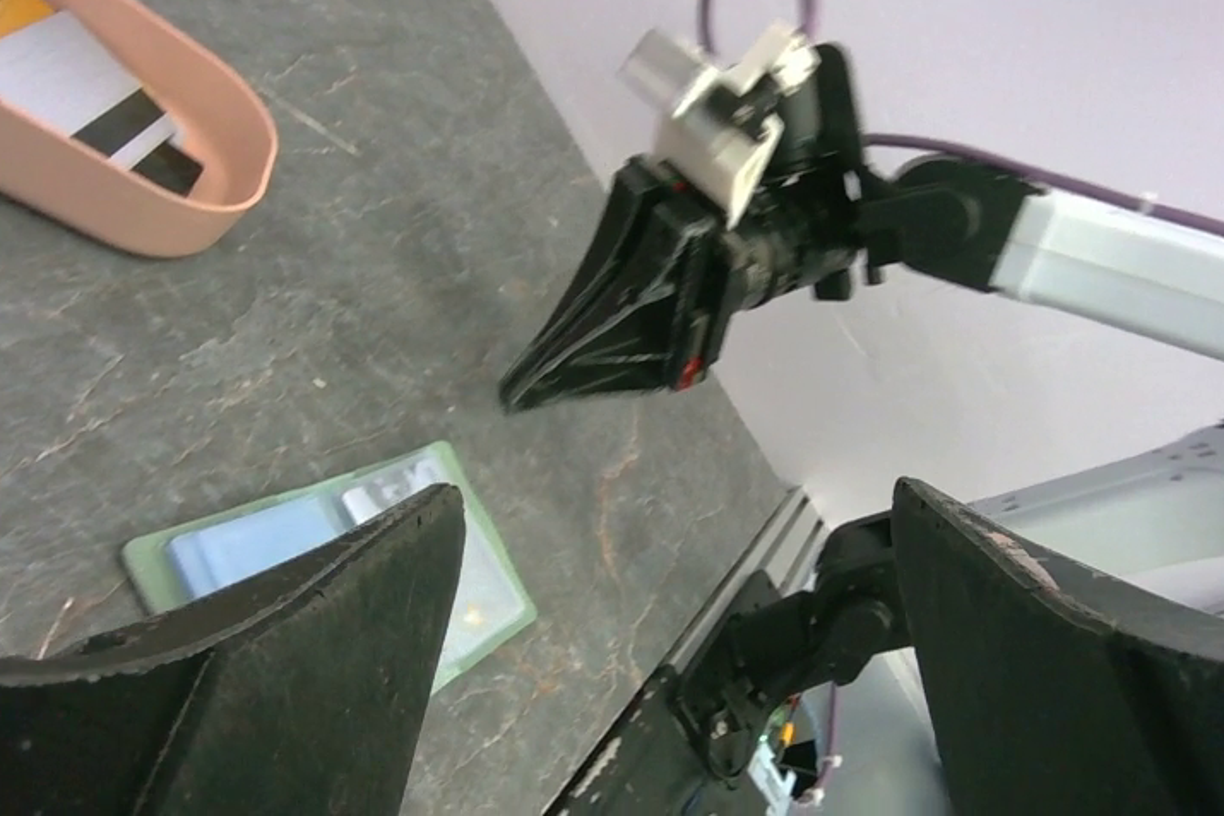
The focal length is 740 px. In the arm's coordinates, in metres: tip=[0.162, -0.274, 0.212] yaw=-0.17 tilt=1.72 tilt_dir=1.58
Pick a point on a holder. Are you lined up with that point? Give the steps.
Holder: pixel (9, 153)
Where the gripper would land if lowered straight down: (176, 799)
Error right in the image ≈ -0.165 m
Error up in the image ≈ 0.149 m
Image right, in the arm's axes = (cos(yaw), sin(yaw)) = (cos(-0.17), sin(-0.17)) = (0.986, -0.169)
Image up, in the arm's axes = (-sin(yaw), cos(yaw)) = (0.169, 0.986)
Move = error right · image right + error up · image up = -0.165 · (0.986, -0.169) + 0.149 · (0.169, 0.986) = (-0.138, 0.175) m
New position = tip + move = (0.162, -0.274) + (-0.138, 0.175) = (0.024, -0.099) m
Length of the move = √((-0.138)² + 0.175²) = 0.223 m
Lined up (within 0.02 m)? 0.223 ≥ 0.02, so no
